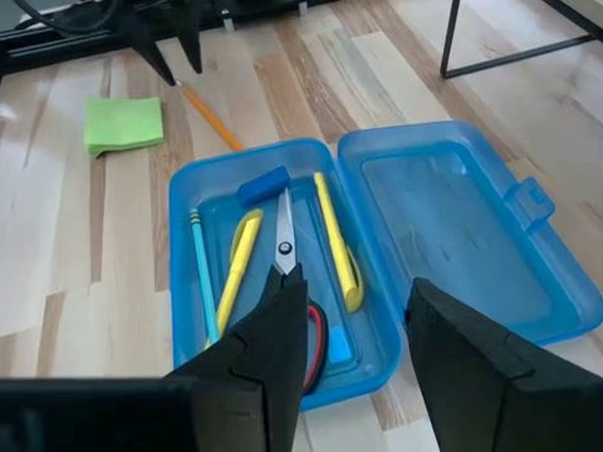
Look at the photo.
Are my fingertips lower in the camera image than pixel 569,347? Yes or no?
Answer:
No.
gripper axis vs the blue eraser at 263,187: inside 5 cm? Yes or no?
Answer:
No.
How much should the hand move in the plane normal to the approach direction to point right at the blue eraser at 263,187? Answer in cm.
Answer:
Shift 6 cm to the left and 4 cm down.
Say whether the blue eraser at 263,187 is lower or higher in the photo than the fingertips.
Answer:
In the photo, the blue eraser at 263,187 appears higher than the fingertips.
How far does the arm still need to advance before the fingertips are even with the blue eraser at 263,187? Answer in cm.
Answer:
26 cm or so.
